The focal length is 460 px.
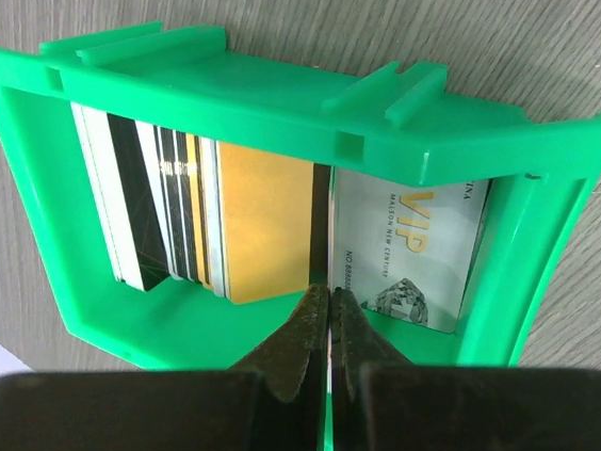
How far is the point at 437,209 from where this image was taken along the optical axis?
0.161m

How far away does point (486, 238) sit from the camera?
14.9 centimetres

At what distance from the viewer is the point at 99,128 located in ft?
0.543

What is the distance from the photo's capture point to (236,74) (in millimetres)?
158

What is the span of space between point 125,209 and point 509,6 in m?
0.152

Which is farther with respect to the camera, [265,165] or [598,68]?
[265,165]

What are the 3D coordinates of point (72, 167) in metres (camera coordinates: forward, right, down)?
(0.175, -0.083, -0.021)

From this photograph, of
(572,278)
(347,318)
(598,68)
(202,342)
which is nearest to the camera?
(347,318)

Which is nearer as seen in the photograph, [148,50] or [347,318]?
[347,318]

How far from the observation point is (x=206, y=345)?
0.616 ft

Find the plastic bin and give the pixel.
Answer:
(331,97)

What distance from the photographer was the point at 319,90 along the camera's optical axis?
14.7 cm

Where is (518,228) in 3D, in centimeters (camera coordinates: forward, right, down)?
(12.3, 6.0, 0.1)

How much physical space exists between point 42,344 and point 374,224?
0.380 metres

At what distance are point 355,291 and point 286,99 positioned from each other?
9.6cm

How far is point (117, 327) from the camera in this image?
196 millimetres

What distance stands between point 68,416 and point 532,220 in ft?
0.393

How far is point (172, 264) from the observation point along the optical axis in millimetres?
207
